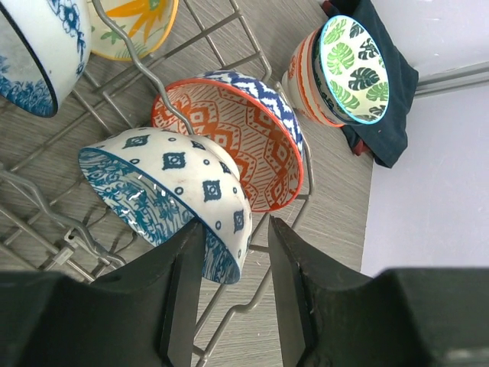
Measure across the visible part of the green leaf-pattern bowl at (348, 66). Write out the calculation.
True size ≈ 11.8 cm
Edges: (331, 17), (367, 124)
Apparent size = √((367 − 331)² + (124 − 17)²) = 113 px
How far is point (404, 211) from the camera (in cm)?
55.5
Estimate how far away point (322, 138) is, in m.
0.44
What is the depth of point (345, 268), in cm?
8.2
